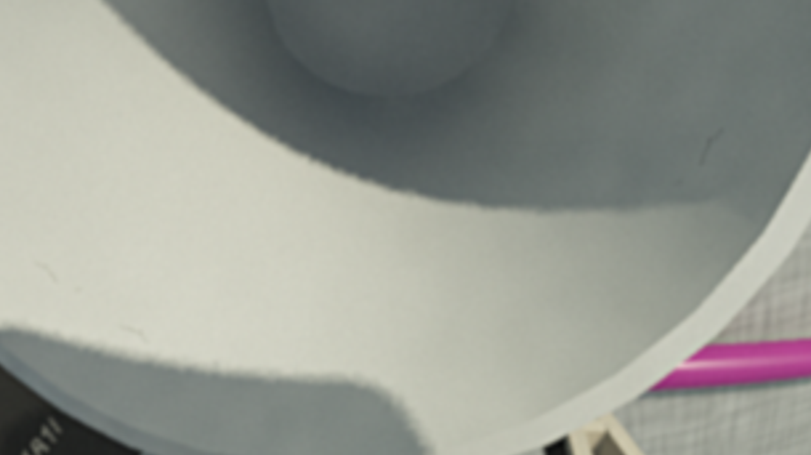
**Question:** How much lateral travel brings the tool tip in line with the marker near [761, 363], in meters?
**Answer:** Right 0.089 meters.

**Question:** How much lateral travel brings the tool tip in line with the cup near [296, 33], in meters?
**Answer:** Left 0.037 meters.

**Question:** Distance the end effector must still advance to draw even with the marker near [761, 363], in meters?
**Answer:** 0.033 meters.

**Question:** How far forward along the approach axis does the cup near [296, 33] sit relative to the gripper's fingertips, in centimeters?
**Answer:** 4.2 centimeters.

